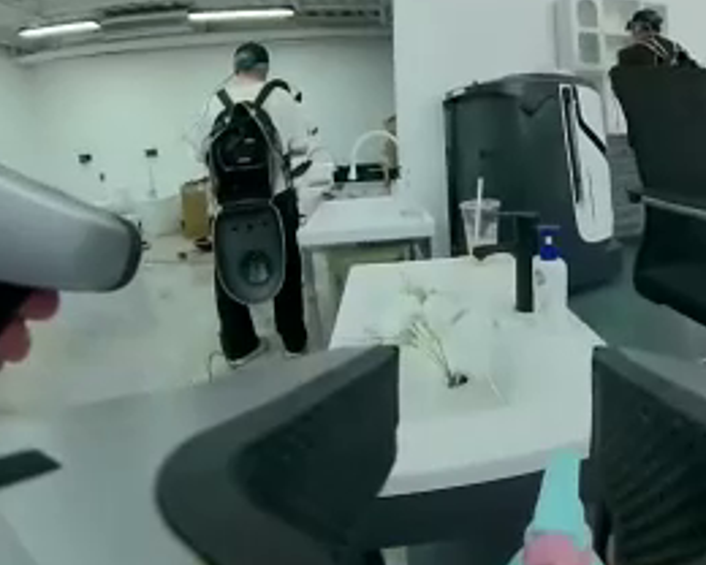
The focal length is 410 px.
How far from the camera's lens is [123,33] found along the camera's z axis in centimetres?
457.2

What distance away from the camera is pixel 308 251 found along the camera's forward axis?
4.807ft

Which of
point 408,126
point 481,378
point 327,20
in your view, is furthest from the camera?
point 327,20

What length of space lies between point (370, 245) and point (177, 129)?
4533 mm

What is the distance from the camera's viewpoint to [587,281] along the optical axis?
1.71 meters

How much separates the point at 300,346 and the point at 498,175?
1.37 meters

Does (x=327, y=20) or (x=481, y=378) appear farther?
(x=327, y=20)

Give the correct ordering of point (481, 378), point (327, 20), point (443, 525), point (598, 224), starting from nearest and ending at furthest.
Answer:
point (443, 525)
point (481, 378)
point (598, 224)
point (327, 20)

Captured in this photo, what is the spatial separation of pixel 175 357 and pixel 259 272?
2.663 ft

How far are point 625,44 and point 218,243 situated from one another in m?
3.00

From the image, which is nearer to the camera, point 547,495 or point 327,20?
point 547,495

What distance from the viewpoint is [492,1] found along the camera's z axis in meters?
2.18

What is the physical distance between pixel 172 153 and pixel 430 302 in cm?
534.8

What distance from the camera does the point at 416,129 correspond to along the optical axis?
2.00 meters

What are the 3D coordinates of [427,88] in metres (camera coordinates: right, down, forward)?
(0.348, -0.995, 1.949)

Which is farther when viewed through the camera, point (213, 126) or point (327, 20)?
point (327, 20)

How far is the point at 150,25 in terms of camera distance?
4.46m

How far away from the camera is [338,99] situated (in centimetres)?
471.3

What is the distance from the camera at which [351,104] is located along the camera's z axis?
472.4 centimetres

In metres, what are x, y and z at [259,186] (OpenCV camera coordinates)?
(-0.432, -0.414, 1.887)

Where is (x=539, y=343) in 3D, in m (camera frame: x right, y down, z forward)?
(0.271, 0.104, 0.591)

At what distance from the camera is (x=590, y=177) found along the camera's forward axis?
5.145 feet

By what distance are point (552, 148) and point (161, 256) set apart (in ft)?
13.53
